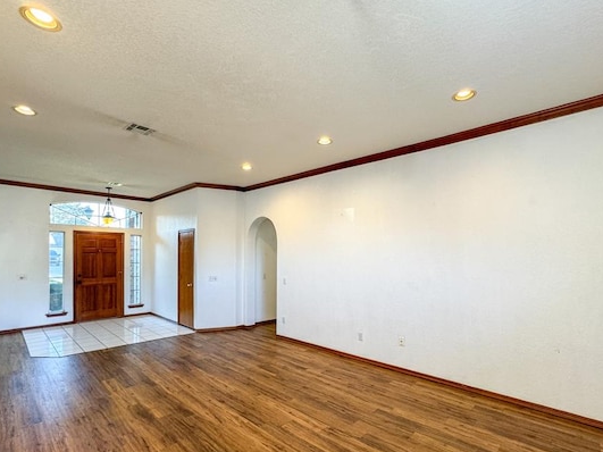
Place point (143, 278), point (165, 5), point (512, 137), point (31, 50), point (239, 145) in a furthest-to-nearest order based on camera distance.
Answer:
point (143, 278), point (239, 145), point (512, 137), point (31, 50), point (165, 5)

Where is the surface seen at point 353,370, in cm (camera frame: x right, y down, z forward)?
(69, 194, 412)

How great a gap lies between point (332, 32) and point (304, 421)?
3.16m

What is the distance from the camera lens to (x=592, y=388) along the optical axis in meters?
2.77

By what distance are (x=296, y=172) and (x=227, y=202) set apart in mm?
1852

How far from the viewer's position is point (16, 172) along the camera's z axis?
5393mm

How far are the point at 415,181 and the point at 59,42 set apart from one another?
3.69 m

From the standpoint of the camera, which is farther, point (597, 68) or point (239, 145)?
point (239, 145)

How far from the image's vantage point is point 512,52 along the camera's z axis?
7.30ft

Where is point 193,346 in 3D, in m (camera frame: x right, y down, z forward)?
(-1.80, 2.02, 5.10)

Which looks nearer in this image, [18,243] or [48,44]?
[48,44]

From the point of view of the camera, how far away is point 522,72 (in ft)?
8.07

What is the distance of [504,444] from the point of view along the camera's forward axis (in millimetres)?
2499

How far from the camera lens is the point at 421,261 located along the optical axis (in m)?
3.92

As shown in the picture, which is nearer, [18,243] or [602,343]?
[602,343]

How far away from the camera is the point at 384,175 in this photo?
14.3 feet

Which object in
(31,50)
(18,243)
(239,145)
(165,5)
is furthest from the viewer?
(18,243)

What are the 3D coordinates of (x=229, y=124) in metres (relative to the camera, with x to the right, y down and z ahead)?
(-0.77, -1.09, 3.38)

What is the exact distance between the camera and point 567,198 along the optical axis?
2999 millimetres

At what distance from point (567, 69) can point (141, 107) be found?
358 centimetres

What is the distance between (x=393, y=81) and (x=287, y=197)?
337 cm

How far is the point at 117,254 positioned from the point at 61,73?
5976 mm

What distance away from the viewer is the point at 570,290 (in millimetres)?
2927
